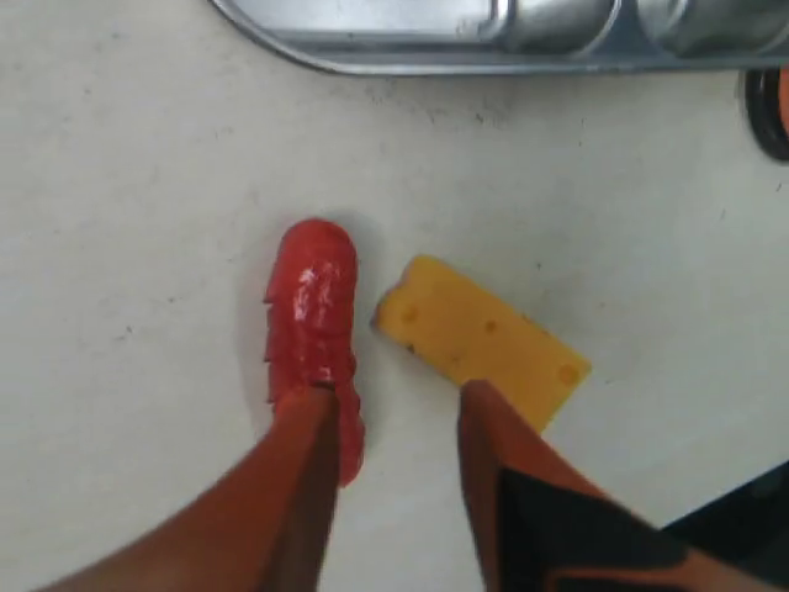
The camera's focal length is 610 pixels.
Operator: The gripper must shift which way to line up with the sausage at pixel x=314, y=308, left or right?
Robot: left
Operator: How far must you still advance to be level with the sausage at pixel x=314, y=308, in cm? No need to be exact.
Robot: 7 cm
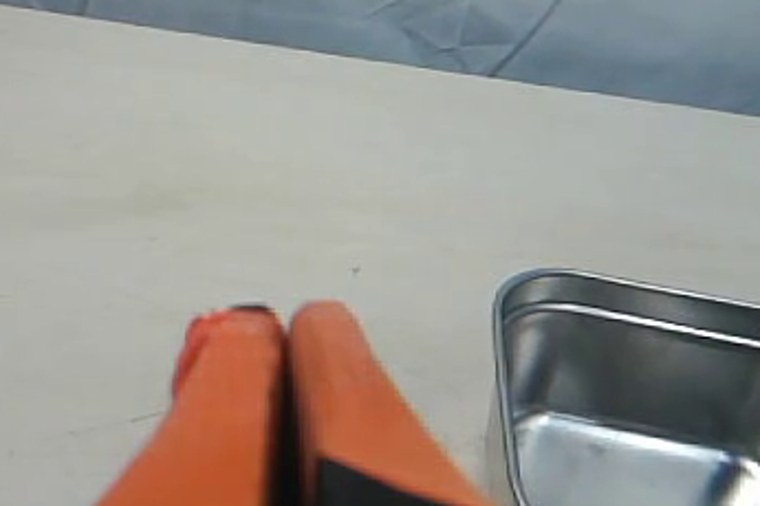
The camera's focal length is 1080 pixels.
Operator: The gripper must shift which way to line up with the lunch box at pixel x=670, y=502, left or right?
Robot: right
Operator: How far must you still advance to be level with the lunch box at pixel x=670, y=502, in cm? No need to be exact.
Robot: 22 cm
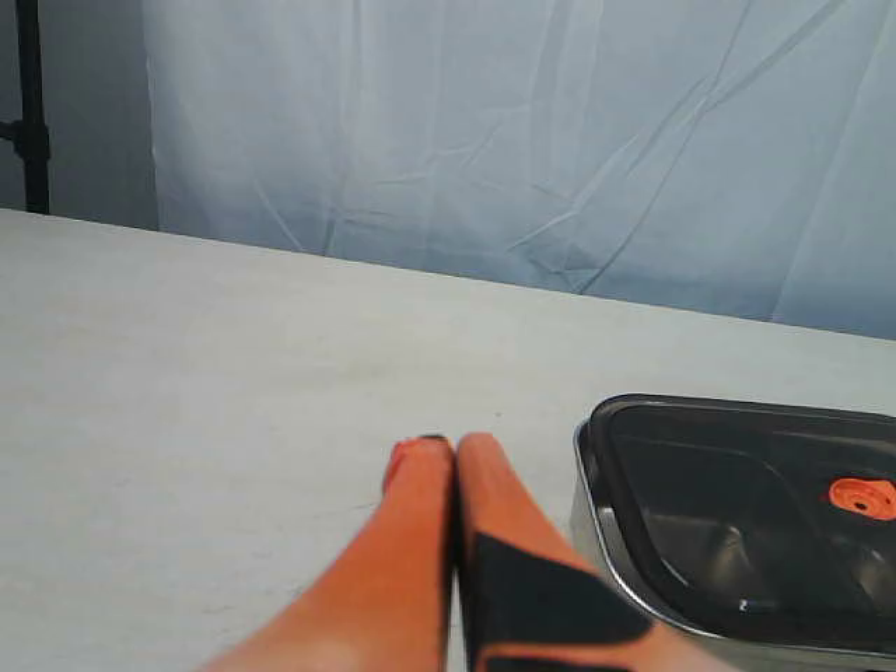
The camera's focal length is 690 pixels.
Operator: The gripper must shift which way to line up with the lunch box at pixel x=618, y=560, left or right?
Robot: right
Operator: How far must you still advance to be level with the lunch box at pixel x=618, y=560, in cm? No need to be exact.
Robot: 13 cm
